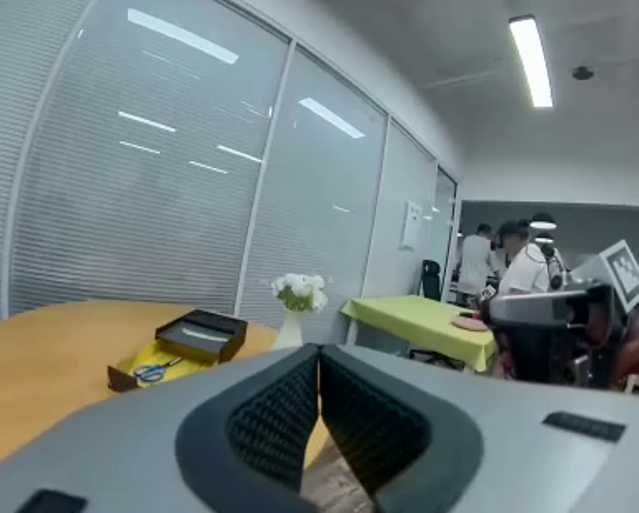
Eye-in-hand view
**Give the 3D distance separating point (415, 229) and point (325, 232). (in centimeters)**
It comes to 134.5 cm.

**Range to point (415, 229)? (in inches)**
Approximately 103.1 in.

